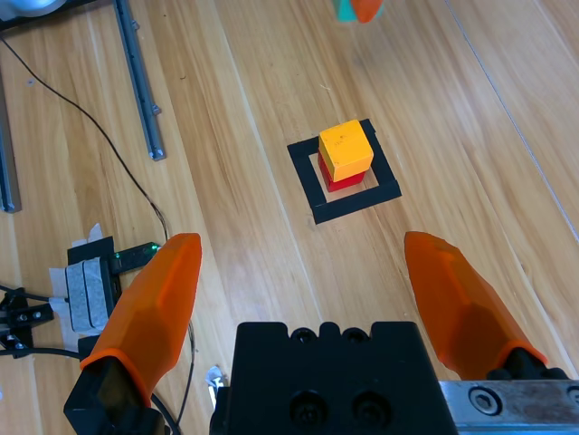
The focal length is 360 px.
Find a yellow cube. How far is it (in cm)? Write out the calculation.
Pixel: (346, 151)
Edge pixels: (336, 126), (355, 174)
Size in pixels = √((355 - 336)² + (174 - 126)²) = 52 px
Actual size ≈ 5.0 cm
Depth = focal length · actual size / size in pixels = 360 · 5.0 / 52 = 34.6 cm
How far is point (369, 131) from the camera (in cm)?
41.9
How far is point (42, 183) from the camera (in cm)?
43.5
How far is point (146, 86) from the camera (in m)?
0.441
